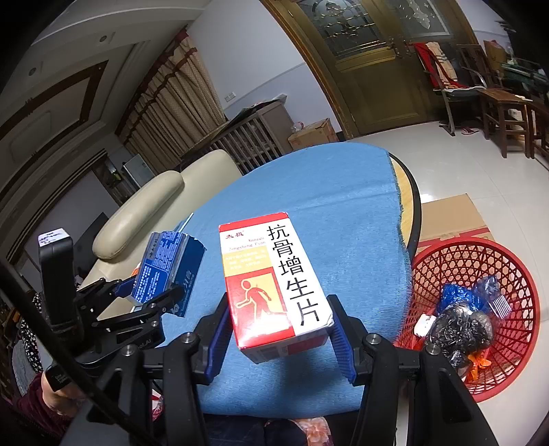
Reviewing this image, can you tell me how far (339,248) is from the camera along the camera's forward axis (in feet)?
0.98

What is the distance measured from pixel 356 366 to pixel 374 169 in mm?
435

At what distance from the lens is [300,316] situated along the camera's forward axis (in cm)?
9.5

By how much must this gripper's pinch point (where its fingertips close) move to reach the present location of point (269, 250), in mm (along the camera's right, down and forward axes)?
(-6, -31, -8)

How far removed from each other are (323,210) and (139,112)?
4.40m

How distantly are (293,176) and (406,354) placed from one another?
23.05 inches

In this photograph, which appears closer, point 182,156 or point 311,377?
point 311,377

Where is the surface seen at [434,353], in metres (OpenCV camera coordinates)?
(0.063, 0.046, 0.059)

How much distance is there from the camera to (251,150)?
7.285 ft

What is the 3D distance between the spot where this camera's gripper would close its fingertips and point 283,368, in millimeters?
129

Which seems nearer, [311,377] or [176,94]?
[311,377]

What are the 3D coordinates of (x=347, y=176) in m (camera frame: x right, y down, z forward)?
(0.156, -0.145, 0.442)

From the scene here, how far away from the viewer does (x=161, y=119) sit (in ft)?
9.48

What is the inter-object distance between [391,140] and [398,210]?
2112mm

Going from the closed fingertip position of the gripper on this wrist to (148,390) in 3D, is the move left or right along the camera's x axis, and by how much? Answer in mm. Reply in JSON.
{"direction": "left", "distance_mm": 52}

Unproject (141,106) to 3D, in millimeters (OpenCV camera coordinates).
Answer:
(-2537, -2507, 2717)

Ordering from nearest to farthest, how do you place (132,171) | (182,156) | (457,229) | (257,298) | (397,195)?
1. (257,298)
2. (397,195)
3. (457,229)
4. (182,156)
5. (132,171)

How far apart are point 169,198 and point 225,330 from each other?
35.33 inches

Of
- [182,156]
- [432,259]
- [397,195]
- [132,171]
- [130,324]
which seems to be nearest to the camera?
[130,324]

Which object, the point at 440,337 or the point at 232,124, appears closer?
the point at 440,337

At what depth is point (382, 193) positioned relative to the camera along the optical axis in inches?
13.25

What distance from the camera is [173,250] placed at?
218mm

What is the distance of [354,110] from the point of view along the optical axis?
207.4 cm

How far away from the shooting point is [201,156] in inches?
96.38

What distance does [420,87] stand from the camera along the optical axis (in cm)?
147.5

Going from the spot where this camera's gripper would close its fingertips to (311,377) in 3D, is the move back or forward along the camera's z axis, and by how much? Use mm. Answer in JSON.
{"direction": "forward", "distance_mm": 57}

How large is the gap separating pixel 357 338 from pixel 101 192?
16.345ft
